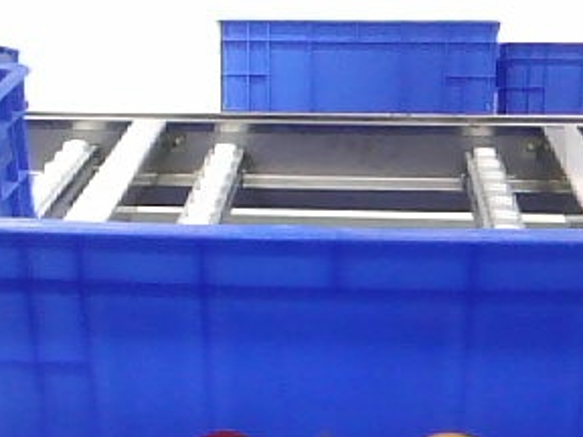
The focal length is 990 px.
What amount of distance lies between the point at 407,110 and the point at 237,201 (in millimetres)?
459

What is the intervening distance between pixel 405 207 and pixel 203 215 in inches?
11.69

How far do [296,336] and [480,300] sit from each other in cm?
9.8

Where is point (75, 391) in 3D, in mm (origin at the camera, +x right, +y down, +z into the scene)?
(-119, 95, 547)

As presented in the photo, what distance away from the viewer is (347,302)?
0.514 m

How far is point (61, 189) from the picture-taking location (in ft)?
3.479

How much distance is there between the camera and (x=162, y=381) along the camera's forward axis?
21.28 inches

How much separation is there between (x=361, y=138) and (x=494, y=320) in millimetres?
688

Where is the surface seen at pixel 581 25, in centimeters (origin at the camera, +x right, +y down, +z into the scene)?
(62.7, -41.6, 217.6)

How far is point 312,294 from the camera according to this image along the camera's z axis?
51.3 cm

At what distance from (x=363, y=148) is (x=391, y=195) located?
65mm

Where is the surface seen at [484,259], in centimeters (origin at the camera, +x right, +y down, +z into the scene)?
(9.7, 2.1, 50.1)

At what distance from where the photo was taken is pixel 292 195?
118.5cm

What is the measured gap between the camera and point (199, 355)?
1.745 feet

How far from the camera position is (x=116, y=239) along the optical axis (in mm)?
510

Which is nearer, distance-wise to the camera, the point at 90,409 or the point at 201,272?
the point at 201,272

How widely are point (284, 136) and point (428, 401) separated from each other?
2.253 ft

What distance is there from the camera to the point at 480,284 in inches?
19.93

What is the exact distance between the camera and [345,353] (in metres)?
0.526
